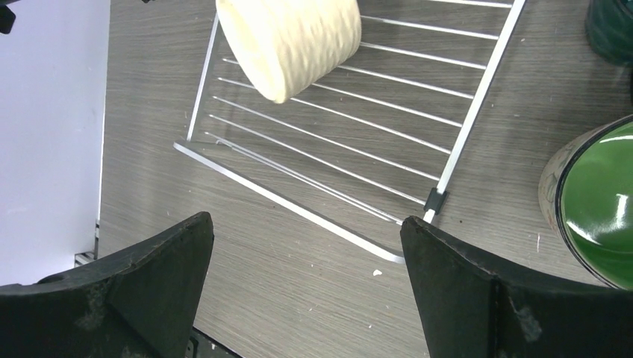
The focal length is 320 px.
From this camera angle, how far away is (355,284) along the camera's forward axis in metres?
0.368

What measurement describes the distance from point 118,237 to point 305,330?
1.434 feet

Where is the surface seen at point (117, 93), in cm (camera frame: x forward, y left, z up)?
(60.3, 36.8, 16.9)

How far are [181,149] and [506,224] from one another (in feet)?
1.127

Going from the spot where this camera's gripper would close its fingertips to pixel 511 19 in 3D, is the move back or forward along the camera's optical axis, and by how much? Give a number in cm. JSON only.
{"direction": "forward", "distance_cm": 7.2}

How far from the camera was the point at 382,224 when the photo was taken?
34.9cm

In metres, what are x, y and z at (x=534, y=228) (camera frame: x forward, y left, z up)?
(0.278, -0.192, -0.040)

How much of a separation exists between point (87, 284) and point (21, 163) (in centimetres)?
73.1

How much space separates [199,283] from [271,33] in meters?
0.172

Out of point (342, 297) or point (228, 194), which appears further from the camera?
point (228, 194)

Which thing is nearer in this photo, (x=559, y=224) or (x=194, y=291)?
(x=194, y=291)

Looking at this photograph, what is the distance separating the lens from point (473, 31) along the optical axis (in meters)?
0.294

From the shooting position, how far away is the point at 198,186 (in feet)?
1.631

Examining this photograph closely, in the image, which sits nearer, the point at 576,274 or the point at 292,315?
the point at 576,274

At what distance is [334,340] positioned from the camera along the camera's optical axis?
0.385 metres

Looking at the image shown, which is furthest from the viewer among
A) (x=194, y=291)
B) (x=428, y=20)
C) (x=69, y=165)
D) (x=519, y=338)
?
(x=69, y=165)

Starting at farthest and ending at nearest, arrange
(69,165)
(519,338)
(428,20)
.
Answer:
(69,165)
(428,20)
(519,338)

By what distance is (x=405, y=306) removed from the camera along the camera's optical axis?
1.112 feet

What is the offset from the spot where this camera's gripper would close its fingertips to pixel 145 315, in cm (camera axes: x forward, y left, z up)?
(-6.0, 4.3, -1.9)

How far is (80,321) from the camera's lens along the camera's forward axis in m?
0.064

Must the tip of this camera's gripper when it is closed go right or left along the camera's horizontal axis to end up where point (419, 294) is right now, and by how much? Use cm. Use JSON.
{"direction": "right", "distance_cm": 4.5}

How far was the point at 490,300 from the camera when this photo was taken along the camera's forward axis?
0.077 meters

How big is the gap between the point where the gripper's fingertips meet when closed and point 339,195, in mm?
230

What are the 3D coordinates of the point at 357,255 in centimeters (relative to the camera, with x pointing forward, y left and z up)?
(36.5, -5.1, -8.2)

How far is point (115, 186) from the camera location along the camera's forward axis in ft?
2.044

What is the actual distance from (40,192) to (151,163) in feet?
0.914

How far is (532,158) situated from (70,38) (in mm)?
790
